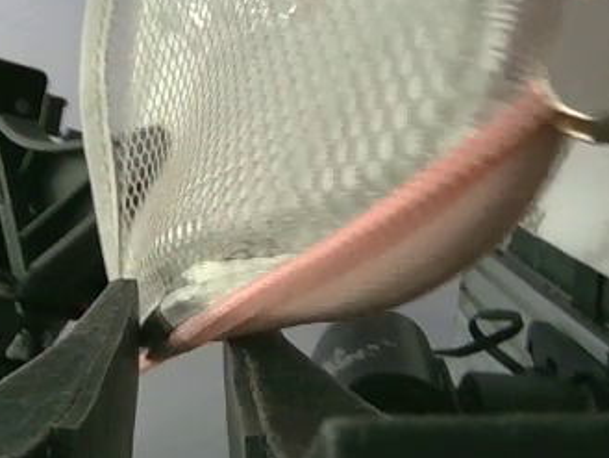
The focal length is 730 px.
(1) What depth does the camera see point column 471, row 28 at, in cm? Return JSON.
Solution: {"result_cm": 10.5}
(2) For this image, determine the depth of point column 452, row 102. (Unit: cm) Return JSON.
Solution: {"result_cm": 10.5}
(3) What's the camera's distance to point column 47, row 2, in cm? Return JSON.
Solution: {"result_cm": 60.6}
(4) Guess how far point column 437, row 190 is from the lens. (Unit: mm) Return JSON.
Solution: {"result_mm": 102}
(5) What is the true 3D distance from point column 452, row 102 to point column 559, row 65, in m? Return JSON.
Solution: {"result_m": 0.015}
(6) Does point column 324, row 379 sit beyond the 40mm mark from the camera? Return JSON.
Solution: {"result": true}
